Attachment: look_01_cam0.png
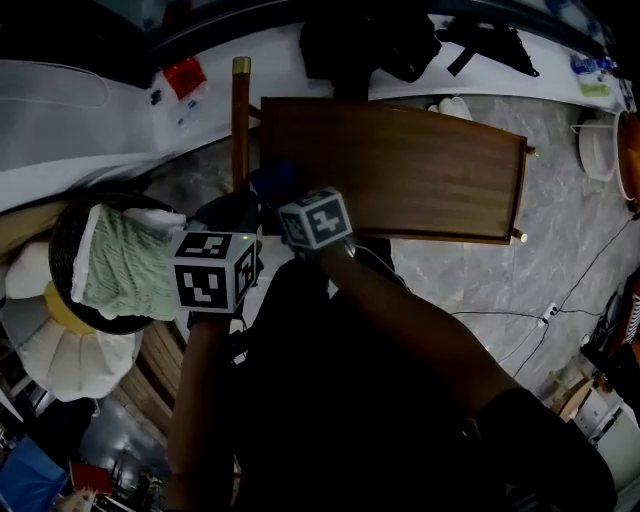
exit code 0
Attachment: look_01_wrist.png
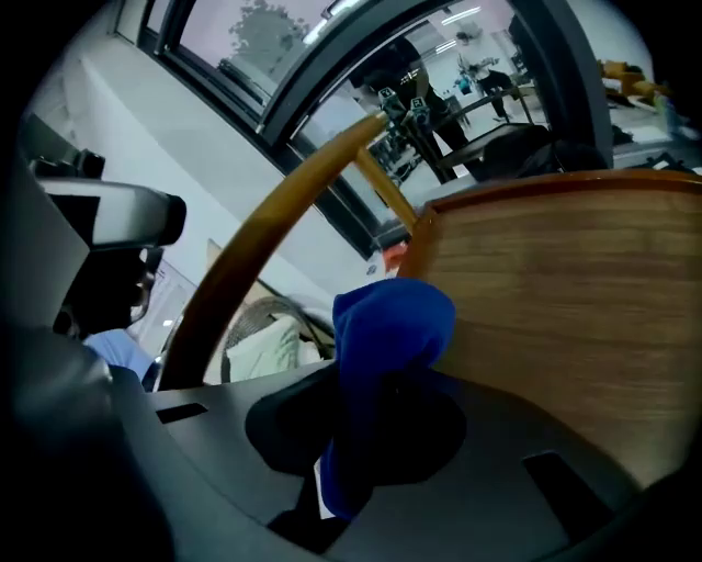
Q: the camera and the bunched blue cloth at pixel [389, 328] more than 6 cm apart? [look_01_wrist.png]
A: yes
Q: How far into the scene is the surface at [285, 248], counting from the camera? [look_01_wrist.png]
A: 48.7 cm.
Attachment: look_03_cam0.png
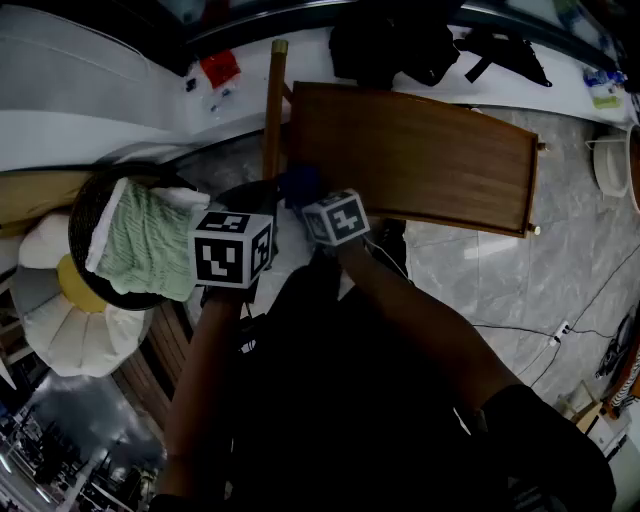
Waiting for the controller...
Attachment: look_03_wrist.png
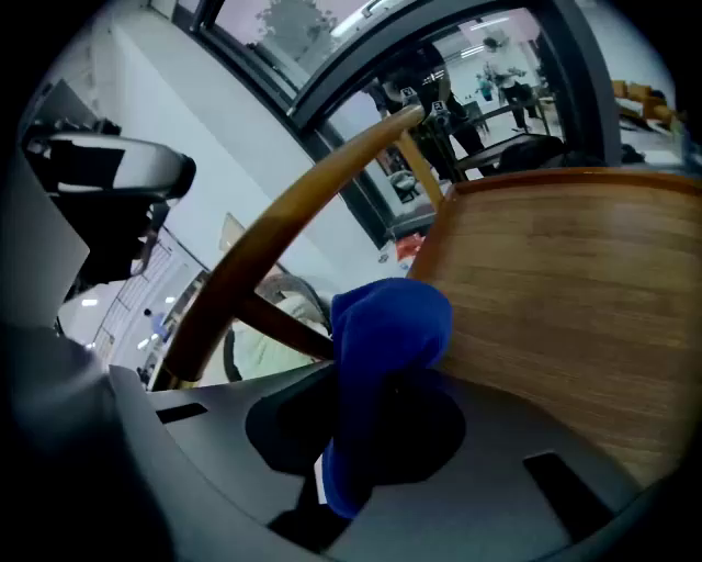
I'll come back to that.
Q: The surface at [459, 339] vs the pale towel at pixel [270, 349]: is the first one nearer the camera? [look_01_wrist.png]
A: yes
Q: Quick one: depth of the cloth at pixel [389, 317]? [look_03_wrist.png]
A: It's about 8.9 cm away.
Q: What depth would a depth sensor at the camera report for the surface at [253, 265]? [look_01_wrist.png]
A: Depth: 8.7 cm.
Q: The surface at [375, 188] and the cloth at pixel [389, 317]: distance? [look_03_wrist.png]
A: About 84.0 cm apart.
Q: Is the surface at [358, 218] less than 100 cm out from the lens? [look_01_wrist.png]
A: yes
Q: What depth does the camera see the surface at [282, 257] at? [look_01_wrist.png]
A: Looks like 47.6 cm.
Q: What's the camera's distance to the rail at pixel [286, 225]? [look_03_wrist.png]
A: The camera is 9.5 cm from the rail at pixel [286, 225].
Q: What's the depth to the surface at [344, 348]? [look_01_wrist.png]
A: Estimated at 9.1 cm.
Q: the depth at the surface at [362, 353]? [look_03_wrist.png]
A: Its depth is about 8.4 cm.
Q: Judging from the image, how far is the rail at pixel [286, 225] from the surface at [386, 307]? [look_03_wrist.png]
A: I get 7.8 cm.
